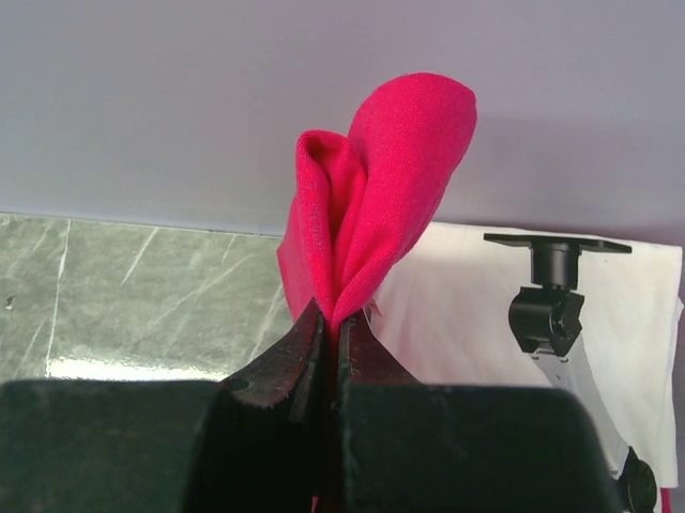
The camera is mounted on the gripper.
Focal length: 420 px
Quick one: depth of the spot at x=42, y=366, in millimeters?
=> 386 mm
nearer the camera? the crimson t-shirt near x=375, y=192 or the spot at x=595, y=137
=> the crimson t-shirt near x=375, y=192
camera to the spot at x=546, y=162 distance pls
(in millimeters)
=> 257 mm
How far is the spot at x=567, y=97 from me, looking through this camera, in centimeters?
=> 19.9 cm
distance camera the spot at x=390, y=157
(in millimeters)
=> 137 mm
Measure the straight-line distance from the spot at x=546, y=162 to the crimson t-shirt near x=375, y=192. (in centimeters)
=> 17.1 cm
